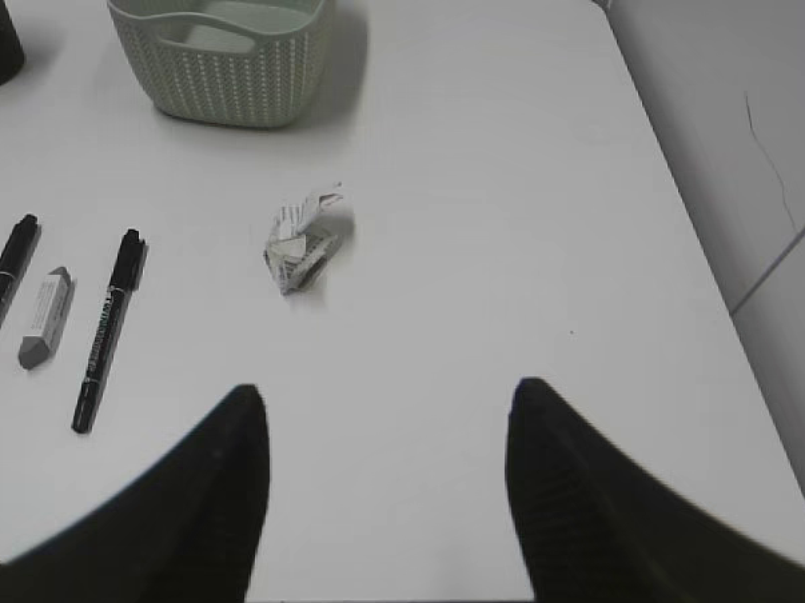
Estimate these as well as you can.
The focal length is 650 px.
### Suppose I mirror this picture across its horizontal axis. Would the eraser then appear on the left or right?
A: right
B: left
B

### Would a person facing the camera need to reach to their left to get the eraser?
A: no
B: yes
A

